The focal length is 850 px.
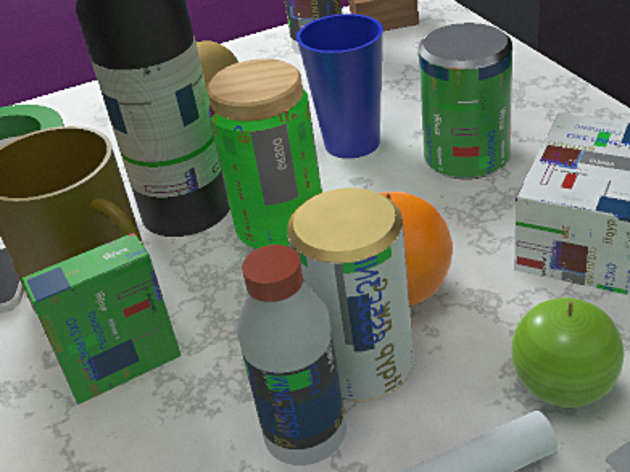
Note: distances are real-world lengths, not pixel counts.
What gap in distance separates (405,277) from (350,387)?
79 mm

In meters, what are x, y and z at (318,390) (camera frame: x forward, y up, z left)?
(0.467, -0.085, -0.002)

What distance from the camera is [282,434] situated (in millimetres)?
485

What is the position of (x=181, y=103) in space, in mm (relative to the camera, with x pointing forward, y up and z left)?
(621, 96, 97)

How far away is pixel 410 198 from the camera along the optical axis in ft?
1.860

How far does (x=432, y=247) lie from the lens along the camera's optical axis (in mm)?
550

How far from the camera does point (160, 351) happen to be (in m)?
0.571

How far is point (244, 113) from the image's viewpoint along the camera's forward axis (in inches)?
22.74

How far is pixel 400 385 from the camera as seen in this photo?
537 millimetres

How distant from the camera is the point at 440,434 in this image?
504 mm

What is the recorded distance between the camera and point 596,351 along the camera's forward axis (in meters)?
0.470

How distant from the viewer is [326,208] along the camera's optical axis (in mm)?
488

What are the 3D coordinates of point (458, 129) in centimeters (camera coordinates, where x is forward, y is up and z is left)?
(66.6, 8.4, -11.4)
